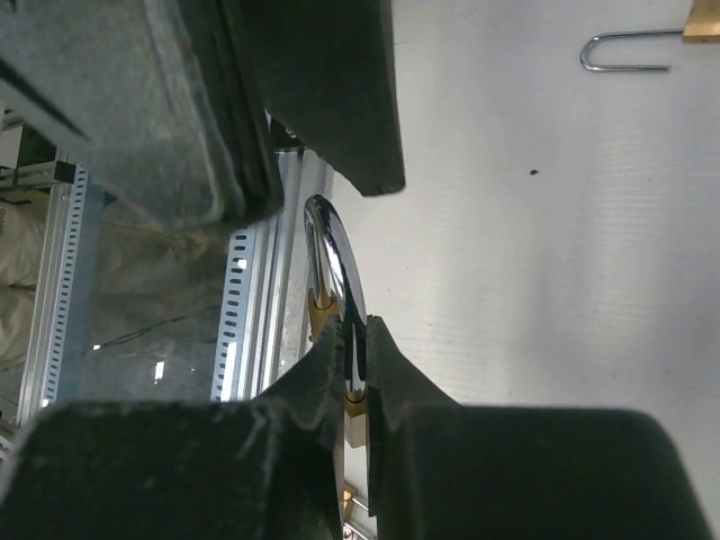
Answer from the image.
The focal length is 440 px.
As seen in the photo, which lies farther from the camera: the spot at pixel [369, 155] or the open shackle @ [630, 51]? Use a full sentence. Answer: In this photo, of the spot at pixel [369, 155] and the open shackle @ [630, 51], the more distant one is the open shackle @ [630, 51].
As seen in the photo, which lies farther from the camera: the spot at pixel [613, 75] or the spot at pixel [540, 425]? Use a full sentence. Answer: In this photo, of the spot at pixel [613, 75] and the spot at pixel [540, 425], the more distant one is the spot at pixel [613, 75].
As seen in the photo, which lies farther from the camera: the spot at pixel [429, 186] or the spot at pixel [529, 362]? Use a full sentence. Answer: In this photo, of the spot at pixel [429, 186] and the spot at pixel [529, 362], the more distant one is the spot at pixel [429, 186].
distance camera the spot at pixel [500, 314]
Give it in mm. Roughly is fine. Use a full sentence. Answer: The z-distance from the camera to the spot at pixel [500, 314] is 298 mm.
